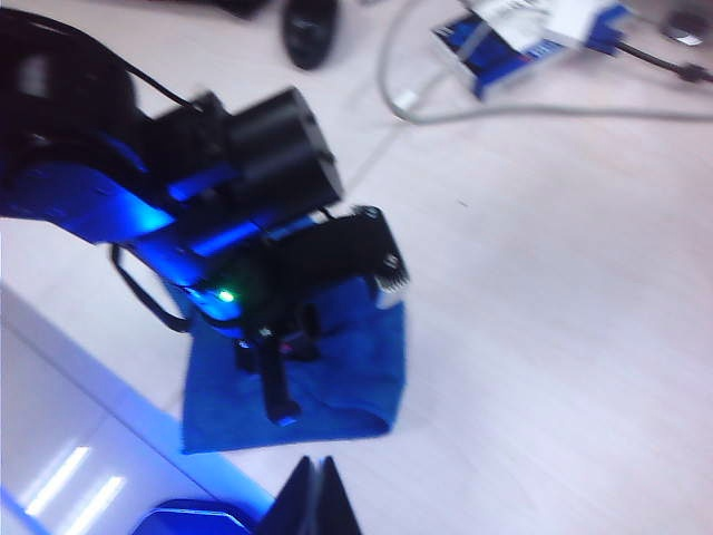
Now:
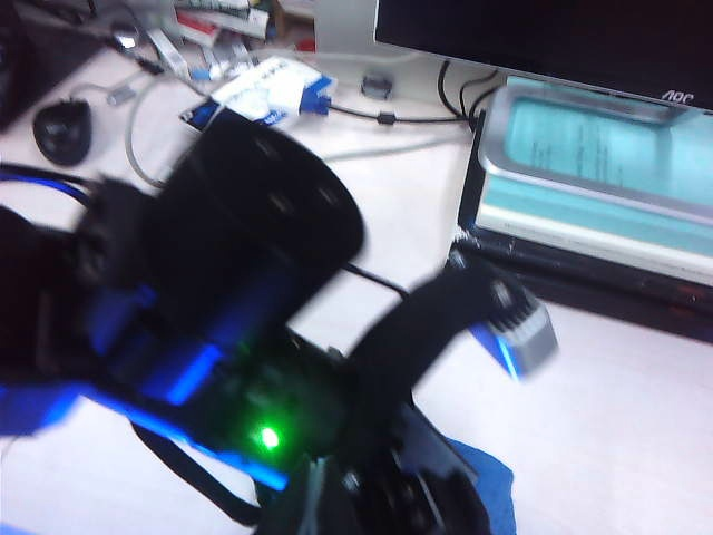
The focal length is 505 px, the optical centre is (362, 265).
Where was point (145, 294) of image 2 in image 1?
moved
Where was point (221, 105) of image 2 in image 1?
[484, 23]
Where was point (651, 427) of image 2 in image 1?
out of view
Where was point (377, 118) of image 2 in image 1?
[675, 70]
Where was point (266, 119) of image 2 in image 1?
[534, 50]
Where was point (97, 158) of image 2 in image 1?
[336, 65]
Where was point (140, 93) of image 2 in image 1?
out of view
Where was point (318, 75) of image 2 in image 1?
[612, 1]
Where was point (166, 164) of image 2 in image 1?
[406, 86]
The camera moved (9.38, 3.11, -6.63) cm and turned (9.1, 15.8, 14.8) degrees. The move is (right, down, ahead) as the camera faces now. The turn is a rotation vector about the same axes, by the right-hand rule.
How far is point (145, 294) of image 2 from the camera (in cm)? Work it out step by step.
Same point in image 1: it moved, so can't triangulate
Depth by eye ≈ 13.8 cm
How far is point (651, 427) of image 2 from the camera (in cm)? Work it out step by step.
Same point in image 1: out of view, so can't triangulate
Depth by eye ≈ 45.7 cm
